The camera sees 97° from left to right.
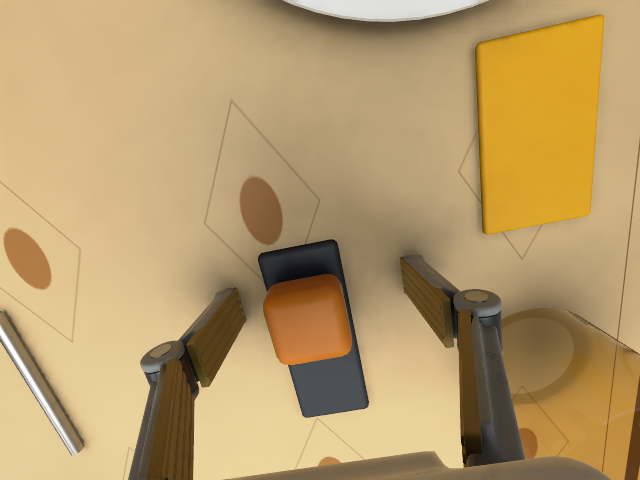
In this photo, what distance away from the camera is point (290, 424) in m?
0.21

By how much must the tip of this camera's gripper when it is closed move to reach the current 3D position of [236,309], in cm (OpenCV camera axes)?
(-5.1, 0.8, 0.3)

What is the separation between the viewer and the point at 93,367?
0.653ft

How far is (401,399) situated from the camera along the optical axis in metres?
0.21

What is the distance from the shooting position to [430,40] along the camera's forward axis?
5.55 inches

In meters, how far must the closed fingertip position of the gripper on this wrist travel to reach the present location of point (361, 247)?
0.04

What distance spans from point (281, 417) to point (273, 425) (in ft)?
0.03

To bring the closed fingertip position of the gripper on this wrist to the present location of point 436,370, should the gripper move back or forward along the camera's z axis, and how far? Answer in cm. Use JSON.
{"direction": "forward", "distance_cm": 3.0}

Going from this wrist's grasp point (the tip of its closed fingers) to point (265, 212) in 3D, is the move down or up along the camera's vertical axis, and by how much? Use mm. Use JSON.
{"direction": "up", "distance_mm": 51}

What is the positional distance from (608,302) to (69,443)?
1.274 feet

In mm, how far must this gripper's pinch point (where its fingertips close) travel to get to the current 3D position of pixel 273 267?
34

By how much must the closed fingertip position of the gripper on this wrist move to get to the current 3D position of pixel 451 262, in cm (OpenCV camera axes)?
(8.1, -2.1, 0.6)

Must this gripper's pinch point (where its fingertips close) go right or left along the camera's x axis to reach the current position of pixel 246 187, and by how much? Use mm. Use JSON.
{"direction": "left", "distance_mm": 42}

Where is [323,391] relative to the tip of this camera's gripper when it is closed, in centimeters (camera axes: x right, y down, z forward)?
(0.2, 7.1, 2.9)

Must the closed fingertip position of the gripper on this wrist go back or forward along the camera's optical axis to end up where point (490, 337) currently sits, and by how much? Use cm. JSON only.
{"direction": "back", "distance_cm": 6.8}

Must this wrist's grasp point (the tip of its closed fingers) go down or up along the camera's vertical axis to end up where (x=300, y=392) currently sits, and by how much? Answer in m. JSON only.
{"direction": "down", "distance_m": 0.072}

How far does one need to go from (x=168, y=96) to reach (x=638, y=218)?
27.4 cm

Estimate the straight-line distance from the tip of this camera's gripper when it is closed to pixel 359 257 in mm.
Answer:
34

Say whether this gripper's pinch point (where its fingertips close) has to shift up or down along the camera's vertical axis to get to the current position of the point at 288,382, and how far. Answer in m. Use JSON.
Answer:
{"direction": "down", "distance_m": 0.067}

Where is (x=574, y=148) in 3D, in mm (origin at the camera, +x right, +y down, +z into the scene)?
(135, -49, 151)
